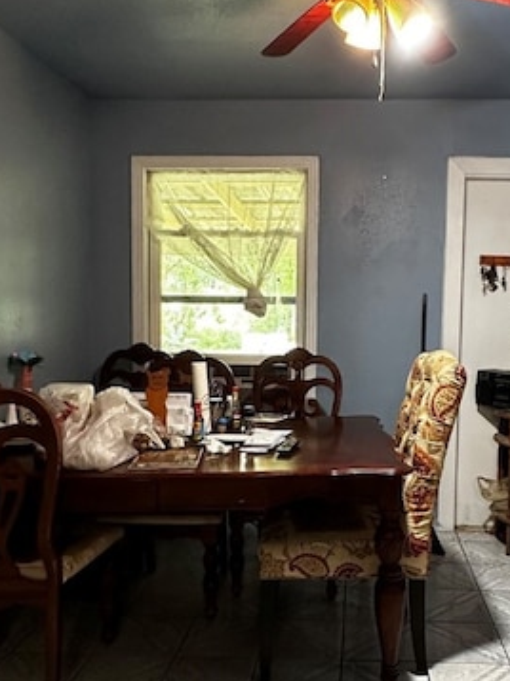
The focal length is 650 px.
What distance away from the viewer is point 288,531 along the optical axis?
7.23 ft

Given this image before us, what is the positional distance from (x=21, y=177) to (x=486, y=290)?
238 cm

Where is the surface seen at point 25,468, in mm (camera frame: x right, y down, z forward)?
(-637, 370, 1980)

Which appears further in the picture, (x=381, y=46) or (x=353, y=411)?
(x=353, y=411)

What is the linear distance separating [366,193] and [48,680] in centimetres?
268

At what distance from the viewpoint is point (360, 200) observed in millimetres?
3569

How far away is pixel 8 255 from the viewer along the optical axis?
2992 millimetres

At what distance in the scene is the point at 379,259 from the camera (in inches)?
141

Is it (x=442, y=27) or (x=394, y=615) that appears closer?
(x=394, y=615)

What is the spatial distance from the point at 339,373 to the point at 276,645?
144cm

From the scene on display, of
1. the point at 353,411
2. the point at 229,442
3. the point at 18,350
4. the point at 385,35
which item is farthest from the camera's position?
the point at 353,411

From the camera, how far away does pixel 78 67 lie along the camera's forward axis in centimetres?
331

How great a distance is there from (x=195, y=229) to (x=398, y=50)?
1.54 m

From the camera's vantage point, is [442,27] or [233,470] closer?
[233,470]

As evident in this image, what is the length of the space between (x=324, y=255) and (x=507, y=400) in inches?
49.7

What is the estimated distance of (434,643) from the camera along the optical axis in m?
2.36

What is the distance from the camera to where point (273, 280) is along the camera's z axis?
3.74 meters

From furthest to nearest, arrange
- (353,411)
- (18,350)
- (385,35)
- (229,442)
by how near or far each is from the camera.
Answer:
(353,411) > (18,350) > (229,442) > (385,35)

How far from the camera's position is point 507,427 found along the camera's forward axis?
3.25 meters

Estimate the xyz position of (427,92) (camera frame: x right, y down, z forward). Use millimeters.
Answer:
(928, -1308, 3348)

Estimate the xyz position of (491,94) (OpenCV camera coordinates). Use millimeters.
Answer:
(1274, -1307, 3324)

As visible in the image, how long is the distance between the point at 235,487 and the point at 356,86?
7.40ft

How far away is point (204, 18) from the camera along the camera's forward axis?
2.59 m
